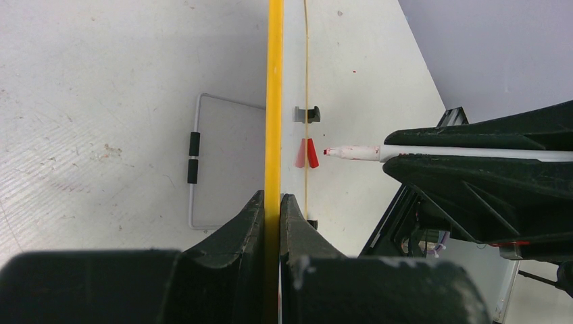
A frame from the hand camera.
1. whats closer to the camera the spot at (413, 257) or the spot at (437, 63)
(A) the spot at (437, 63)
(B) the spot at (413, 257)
B
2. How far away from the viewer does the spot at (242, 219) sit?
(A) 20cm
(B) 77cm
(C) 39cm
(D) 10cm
D
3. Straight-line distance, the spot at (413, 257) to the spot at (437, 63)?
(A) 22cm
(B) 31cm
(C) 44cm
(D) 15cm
C
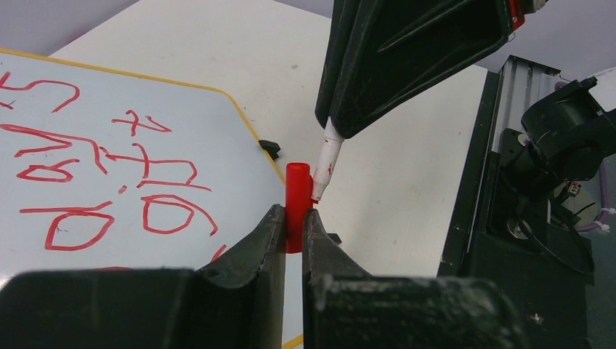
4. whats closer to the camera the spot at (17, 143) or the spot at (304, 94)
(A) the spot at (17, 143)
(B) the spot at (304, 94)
A
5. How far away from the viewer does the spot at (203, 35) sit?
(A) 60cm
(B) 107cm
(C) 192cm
A
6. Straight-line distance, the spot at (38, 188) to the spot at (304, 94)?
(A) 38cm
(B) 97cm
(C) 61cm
A
